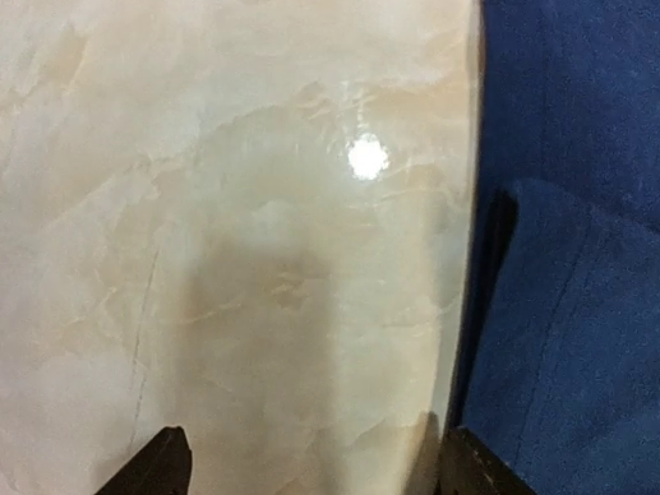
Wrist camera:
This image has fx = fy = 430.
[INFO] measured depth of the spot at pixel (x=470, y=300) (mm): 110
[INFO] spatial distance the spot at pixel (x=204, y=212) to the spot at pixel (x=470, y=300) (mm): 73
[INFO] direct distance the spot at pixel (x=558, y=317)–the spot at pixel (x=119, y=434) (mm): 130
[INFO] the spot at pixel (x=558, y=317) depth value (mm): 110
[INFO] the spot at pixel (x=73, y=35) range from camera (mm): 105
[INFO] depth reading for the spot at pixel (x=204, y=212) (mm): 108
